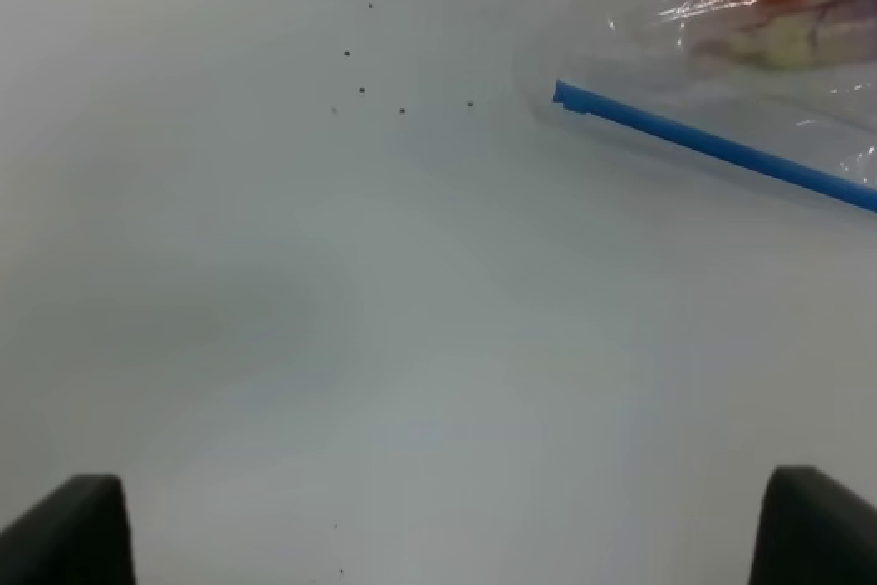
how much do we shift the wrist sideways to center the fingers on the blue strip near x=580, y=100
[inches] Compared with the fingertips, the blue strip near x=580, y=100 sits off to the side by 3.2 in right.
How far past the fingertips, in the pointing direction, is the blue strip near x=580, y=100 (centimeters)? The remaining forward travel before the fingers are even with the blue strip near x=580, y=100 is 40.3 cm.
